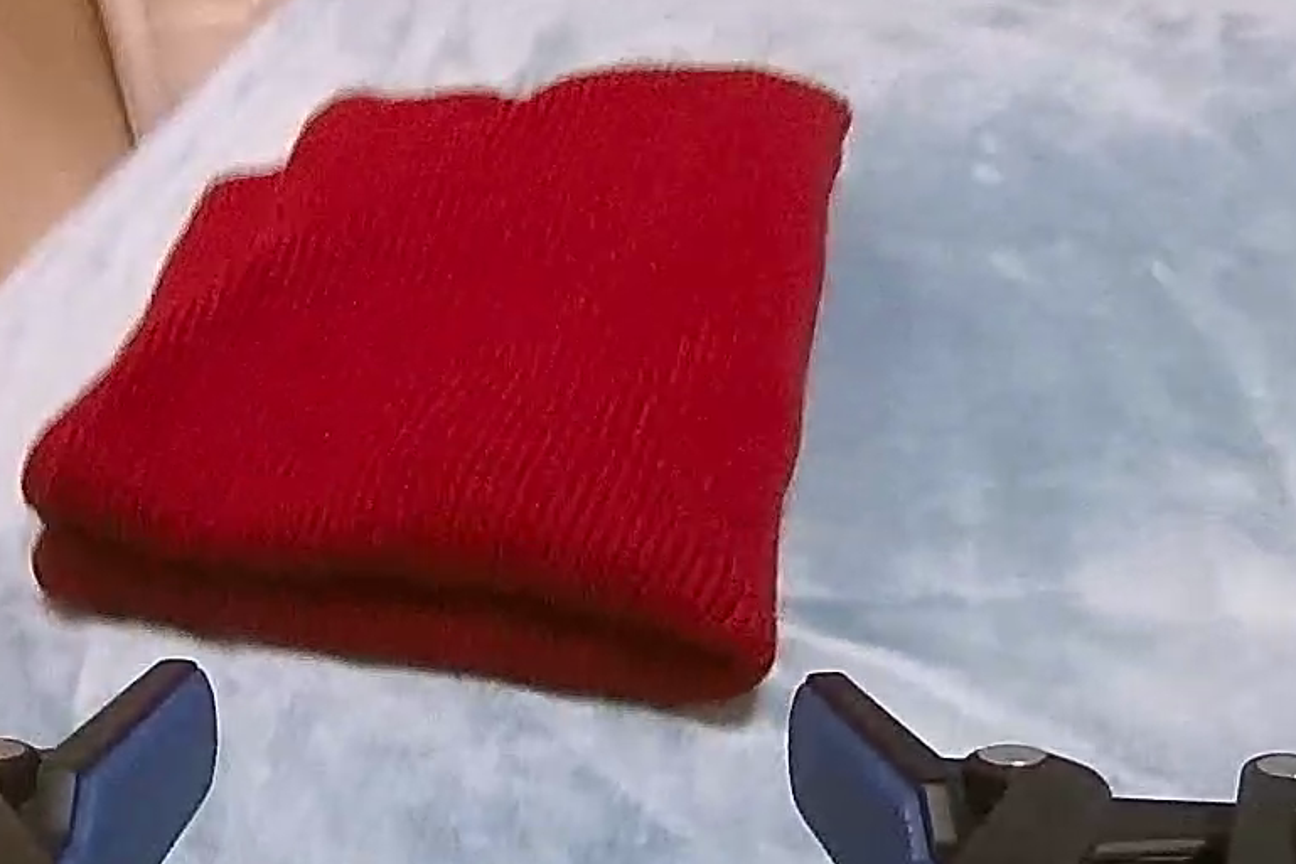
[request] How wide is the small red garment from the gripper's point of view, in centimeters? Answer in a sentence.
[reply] The real width of the small red garment is roughly 24.0 cm.
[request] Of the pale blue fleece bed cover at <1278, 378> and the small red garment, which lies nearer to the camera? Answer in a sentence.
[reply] When the pale blue fleece bed cover at <1278, 378> and the small red garment are compared by distance to the camera, the closer is the small red garment.
